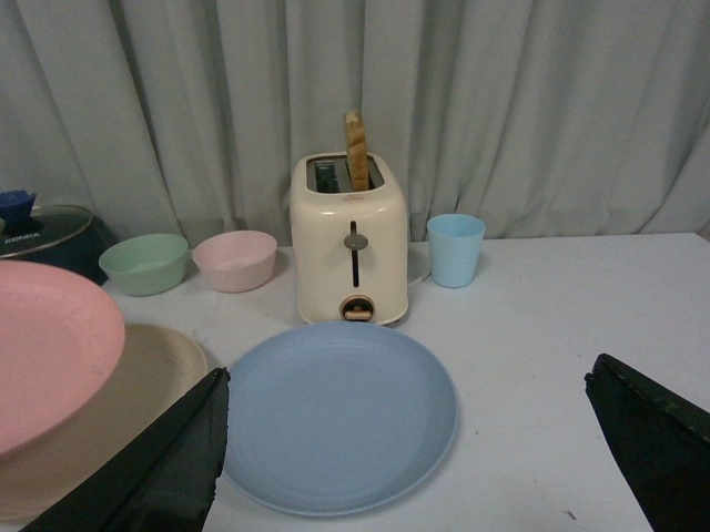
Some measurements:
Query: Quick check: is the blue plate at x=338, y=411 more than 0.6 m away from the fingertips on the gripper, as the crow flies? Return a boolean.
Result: False
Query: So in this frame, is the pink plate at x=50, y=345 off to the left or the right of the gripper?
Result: Left
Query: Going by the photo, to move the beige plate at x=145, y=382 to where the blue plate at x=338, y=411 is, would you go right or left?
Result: Right
